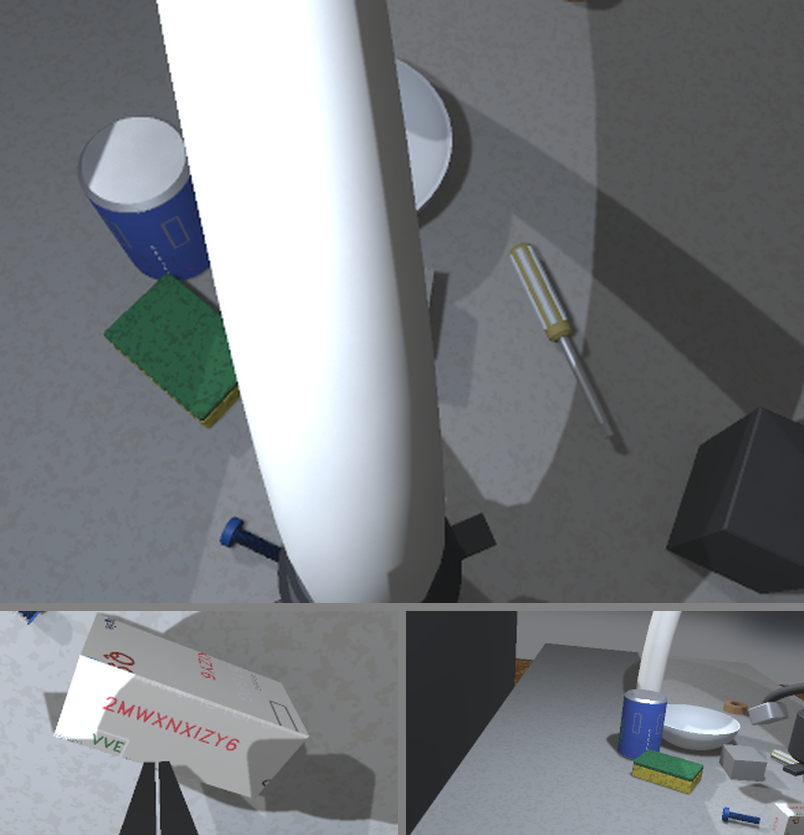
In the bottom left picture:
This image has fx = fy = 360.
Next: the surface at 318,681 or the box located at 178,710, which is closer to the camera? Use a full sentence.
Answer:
Checking the surface at 318,681 against the box located at 178,710, the one with less depth is the box located at 178,710.
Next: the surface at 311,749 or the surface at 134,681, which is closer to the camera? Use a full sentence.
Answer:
Checking the surface at 311,749 against the surface at 134,681, the one with less depth is the surface at 134,681.
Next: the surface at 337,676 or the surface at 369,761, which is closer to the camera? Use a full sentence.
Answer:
Checking the surface at 337,676 against the surface at 369,761, the one with less depth is the surface at 337,676.
